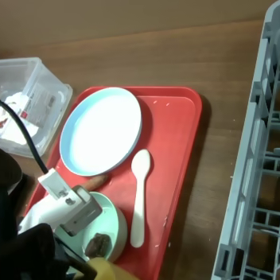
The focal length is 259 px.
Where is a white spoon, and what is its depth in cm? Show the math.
Position in the image: (139, 198)
Opposite edges: (140, 246), (141, 149)
Apparent size = √((141 - 140)² + (246 - 149)²) = 97 px
Physical size ≈ 15.6 cm
Distance from the camera = focal length × physical size / apparent size = 259 × 15.6 / 97 = 41.7 cm
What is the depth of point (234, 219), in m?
0.258
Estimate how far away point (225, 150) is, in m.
0.398
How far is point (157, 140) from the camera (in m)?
0.452
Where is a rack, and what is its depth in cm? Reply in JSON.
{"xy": [249, 145], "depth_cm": 28.8}
